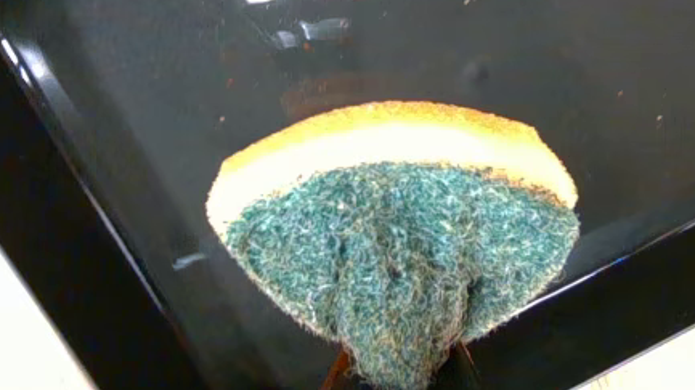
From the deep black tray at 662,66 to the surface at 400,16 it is 9.6 centimetres.
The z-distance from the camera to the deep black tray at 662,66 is 17.2 centimetres.
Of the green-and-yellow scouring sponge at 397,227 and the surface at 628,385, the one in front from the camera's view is the green-and-yellow scouring sponge at 397,227.
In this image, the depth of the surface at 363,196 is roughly 7.4 centimetres.
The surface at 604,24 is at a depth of 16.8 centimetres.
